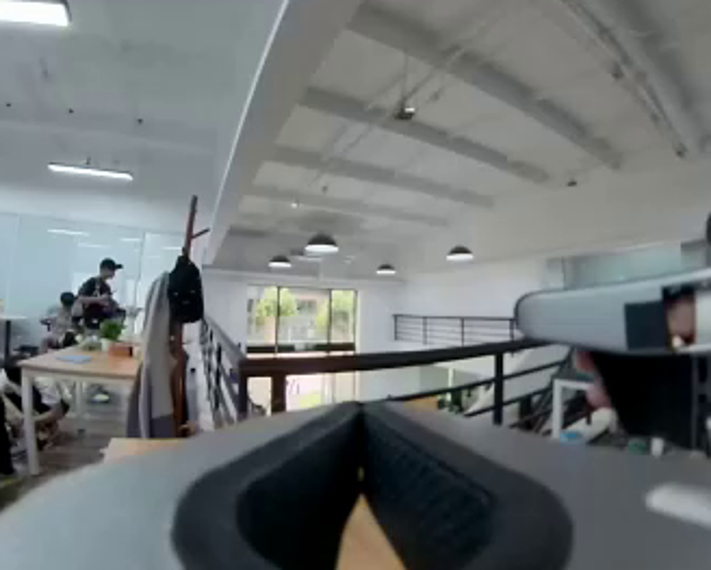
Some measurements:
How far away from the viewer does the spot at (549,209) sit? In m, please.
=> 5.56 metres.
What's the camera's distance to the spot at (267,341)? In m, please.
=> 6.33 metres.
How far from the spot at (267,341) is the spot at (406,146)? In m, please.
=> 4.42 metres.
